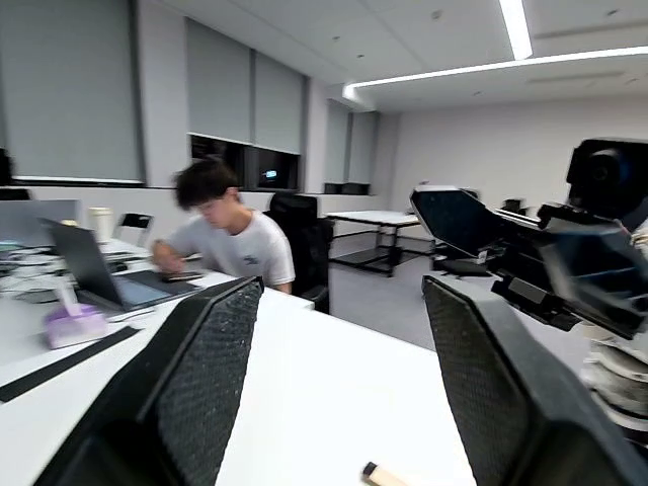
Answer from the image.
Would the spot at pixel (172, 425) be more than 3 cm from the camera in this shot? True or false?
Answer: True.
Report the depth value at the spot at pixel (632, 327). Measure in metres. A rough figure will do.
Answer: Approximately 0.15 m.
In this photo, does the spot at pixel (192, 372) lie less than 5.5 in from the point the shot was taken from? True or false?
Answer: True.
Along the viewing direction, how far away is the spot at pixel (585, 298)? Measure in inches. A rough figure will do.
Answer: Approximately 6 in.
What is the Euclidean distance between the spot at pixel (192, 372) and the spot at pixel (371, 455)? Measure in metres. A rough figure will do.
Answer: Approximately 0.46 m.
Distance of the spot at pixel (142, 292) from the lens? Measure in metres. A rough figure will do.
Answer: Approximately 0.91 m.
